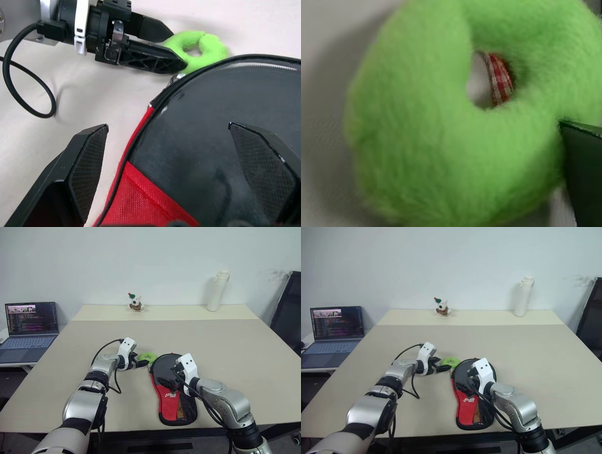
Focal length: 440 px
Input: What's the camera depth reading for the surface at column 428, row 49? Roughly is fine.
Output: 4 in
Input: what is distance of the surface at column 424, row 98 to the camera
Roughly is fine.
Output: 3 in
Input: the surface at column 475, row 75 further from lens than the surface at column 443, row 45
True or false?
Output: true
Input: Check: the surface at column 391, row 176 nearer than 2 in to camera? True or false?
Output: false
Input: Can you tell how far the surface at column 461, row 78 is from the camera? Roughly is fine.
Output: 4 in
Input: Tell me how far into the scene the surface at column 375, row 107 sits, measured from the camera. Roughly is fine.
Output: 3 in
